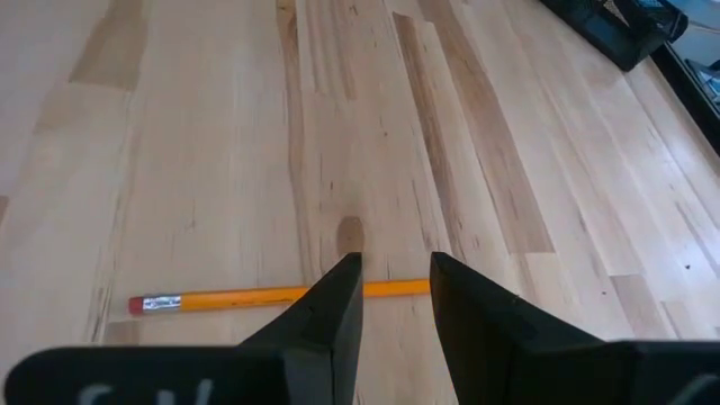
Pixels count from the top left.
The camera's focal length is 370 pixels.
How much distance separates the camera from the pencil at x=242, y=297? No need to be exact.
Answer: about 17 cm
Taking point x=466, y=369 as the reference, how far behind it is point x=102, y=317 in depth? No need to be exact.
Answer: about 7 cm
closer one? point x=595, y=176 / point x=655, y=93
Answer: point x=595, y=176
What's the z-distance of point x=699, y=140 from the camera? No need to be exact.
Answer: about 42 cm
Depth of point x=528, y=317 from the viewer? No need to be exact.
Answer: about 7 cm
